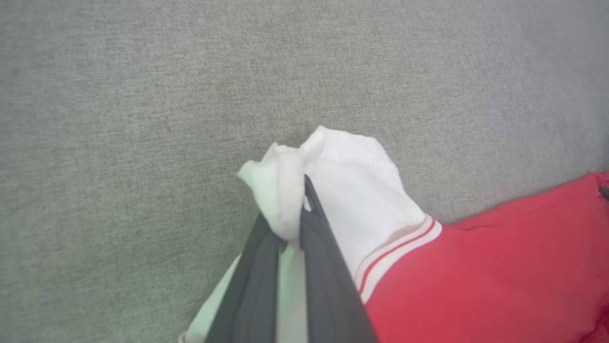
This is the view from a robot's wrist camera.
(1) Roughly how far is the surface at 427,187 from the surface at 138,245 in the actual scene, in mm?
Solution: 186 millimetres
(2) which one is more distant the surface at 317,70 or the surface at 138,245
Solution: the surface at 317,70
(3) In this image, is the surface at 427,187 over 300 millimetres away from the camera? (yes/no)
Solution: no
(4) Roughly how much farther back than the surface at 106,209 is the surface at 535,230, in mm?
Solution: 68 millimetres
(5) Measured from the camera, is the surface at 247,50 farther than the surface at 206,208? (yes/no)
Solution: yes
